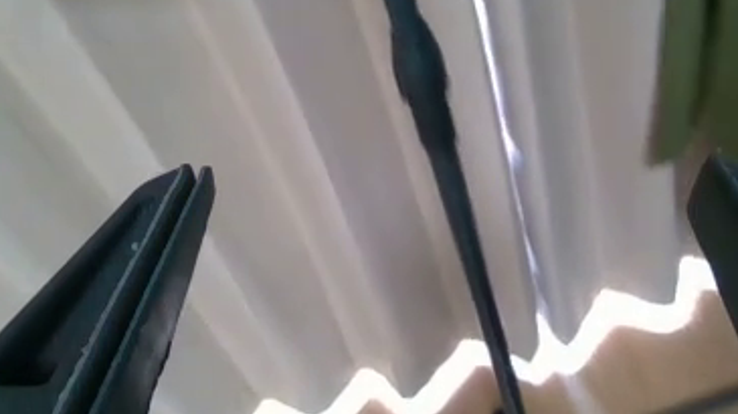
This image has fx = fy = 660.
point (318, 63) range from camera:
65 cm
farthest of point (207, 352) and point (5, 65):
Point (207, 352)
depth reading for point (330, 112):
69 cm
point (9, 27) depth (from camera):
57 cm
point (646, 198) camera distance:
83 cm
Euclidean point (5, 65)–point (330, 112):
30 cm
range point (207, 352) to point (9, 27):
50 cm
